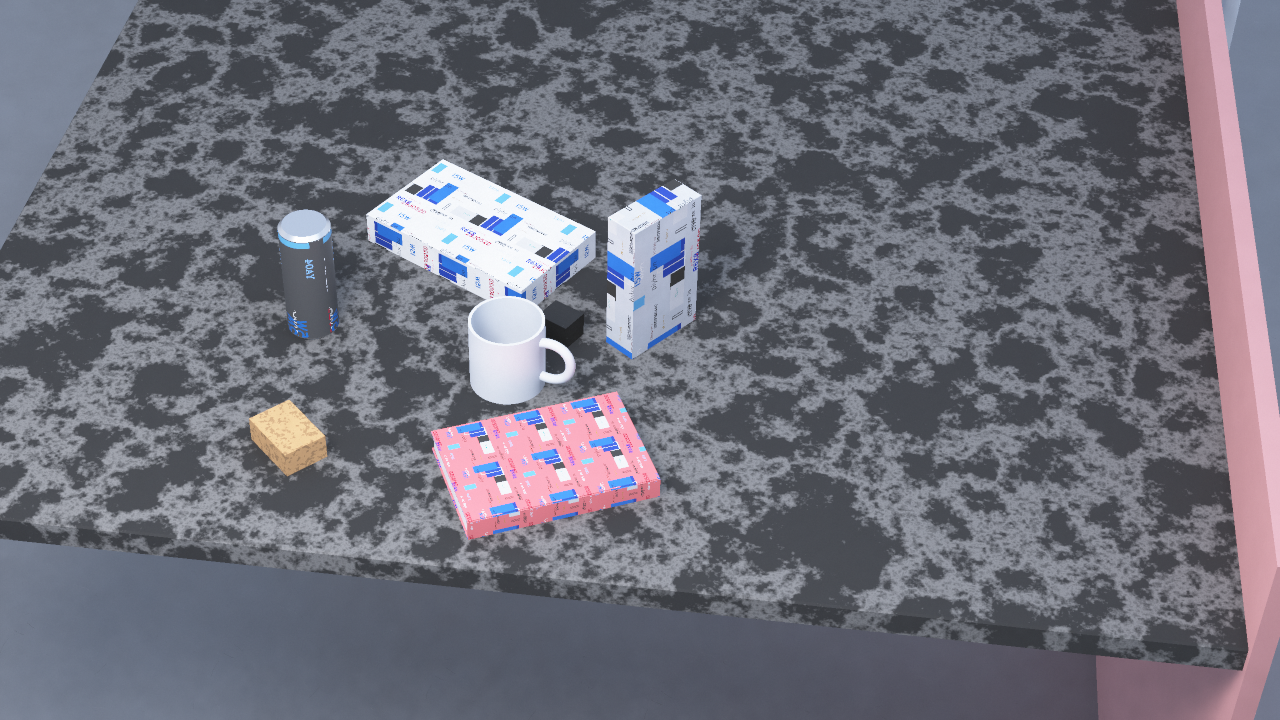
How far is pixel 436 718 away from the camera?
287.7 cm

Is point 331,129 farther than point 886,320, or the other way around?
point 331,129

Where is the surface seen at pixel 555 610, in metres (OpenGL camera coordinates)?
(-0.115, -0.341, -3.024)

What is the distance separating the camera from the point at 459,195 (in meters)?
2.425

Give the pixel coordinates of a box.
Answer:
(288, 437)

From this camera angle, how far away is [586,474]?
2.119 m

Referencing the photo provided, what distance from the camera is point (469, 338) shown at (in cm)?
220.4

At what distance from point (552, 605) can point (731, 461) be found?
3.005ft

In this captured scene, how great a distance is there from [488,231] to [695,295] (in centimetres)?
24.1

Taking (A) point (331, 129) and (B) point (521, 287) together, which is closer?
(B) point (521, 287)

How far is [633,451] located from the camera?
2144mm

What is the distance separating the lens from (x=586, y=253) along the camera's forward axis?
2386mm

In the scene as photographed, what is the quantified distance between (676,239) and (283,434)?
43.6 cm

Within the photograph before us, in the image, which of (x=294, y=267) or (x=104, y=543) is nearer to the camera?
(x=104, y=543)

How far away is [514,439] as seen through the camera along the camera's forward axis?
2.154 m

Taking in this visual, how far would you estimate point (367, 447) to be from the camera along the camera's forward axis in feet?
7.135

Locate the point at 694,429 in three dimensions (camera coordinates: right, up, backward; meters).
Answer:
(0.054, -0.069, -2.204)

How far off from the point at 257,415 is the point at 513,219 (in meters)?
0.390
